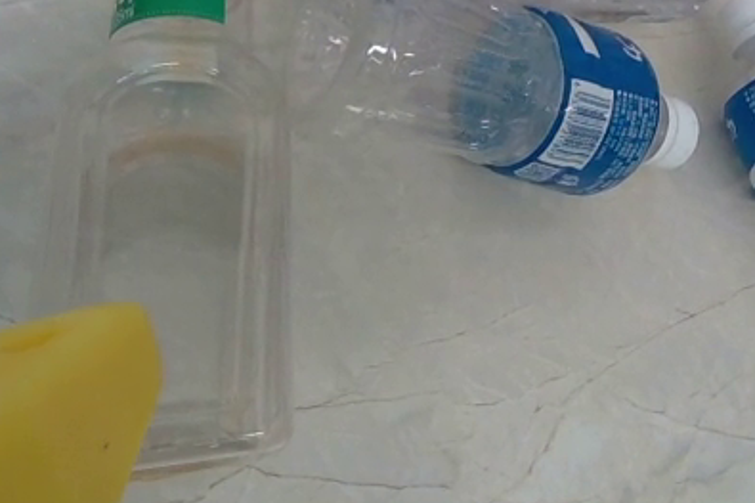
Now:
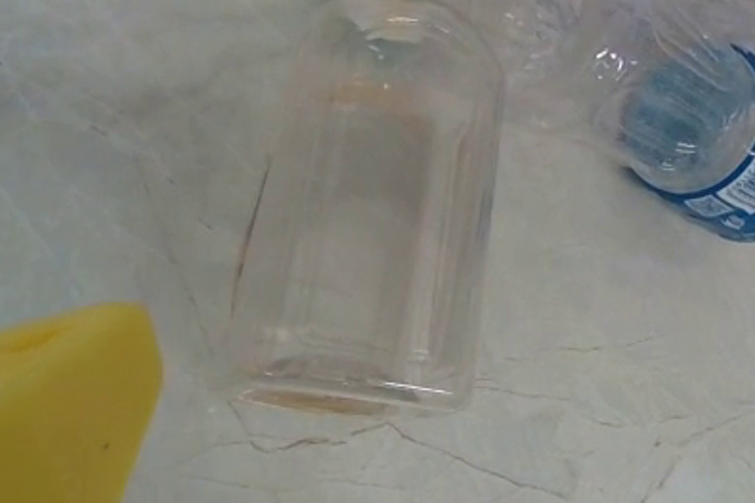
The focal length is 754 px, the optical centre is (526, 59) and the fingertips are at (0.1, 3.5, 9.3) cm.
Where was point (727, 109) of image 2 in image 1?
[522, 77]
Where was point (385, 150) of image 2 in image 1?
[171, 201]
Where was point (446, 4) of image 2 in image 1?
[211, 37]
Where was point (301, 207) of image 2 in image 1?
[98, 281]
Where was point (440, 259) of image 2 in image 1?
[245, 297]
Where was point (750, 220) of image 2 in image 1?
[583, 175]
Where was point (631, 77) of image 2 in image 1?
[410, 69]
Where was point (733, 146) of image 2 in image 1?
[540, 110]
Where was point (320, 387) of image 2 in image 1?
[147, 461]
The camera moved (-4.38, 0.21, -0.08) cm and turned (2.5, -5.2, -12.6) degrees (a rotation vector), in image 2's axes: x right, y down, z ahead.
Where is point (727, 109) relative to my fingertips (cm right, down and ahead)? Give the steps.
In image 1: (522, 77)
Lens distortion: small
Without the rotation = (522, 77) rotated by (-2.5, 5.2, 12.6) degrees = (583, 116)
Shift in x = 583 − 727 = -144 px
Pixels from centre = 583 − 526 = 57 px
Depth = (focal length × move right − pixels from centre × move ahead) ÷ shift = (754 × (-4.38) − 57 × (-0.08)) ÷ (-144) = (-3302.52 − (-4.56)) ÷ (-144) = -3297.96 ÷ (-144) = 22.9 cm
Right of the camera = (x − centre x) × depth ÷ focal length = (727 − 526) × 22.9 ÷ 754 = 6.1 cm
Down from the camera = (y − centre y) × depth ÷ focal length = (109 − 59) × 22.9 ÷ 754 = 1.5 cm
Offset = (right, down, depth) − fingertips = (6.1, 1.5, 22.9) − (0.1, 3.5, 9.3) = (6.0, -2.0, 13.6) cm
Between the fingers? no
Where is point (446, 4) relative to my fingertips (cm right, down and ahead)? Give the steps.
In image 1: (211, 37)
Lens distortion: small
Without the rotation = (211, 37) rotated by (-2.5, 5.2, 12.6) degrees = (297, 11)
Shift in x = 297 − 446 = -149 px
Pixels from centre = 297 − 526 = -229 px
Depth = (focal length × move right − pixels from centre × move ahead) ÷ shift = (754 × (-4.38) − (-229) × (-0.08)) ÷ (-149) = (-3302.52 − 18.32) ÷ (-149) = -3320.84 ÷ (-149) = 22.3 cm
Right of the camera = (x − centre x) × depth ÷ focal length = (446 − 526) × 22.3 ÷ 754 = -2.4 cm
Down from the camera = (y − centre y) × depth ÷ focal length = (4 − 59) × 22.3 ÷ 754 = -1.6 cm
Offset = (right, down, depth) − fingertips = (-2.4, -1.6, 22.3) − (0.1, 3.5, 9.3) = (-2.5, -5.1, 13.0) cm
Between the fingers? no
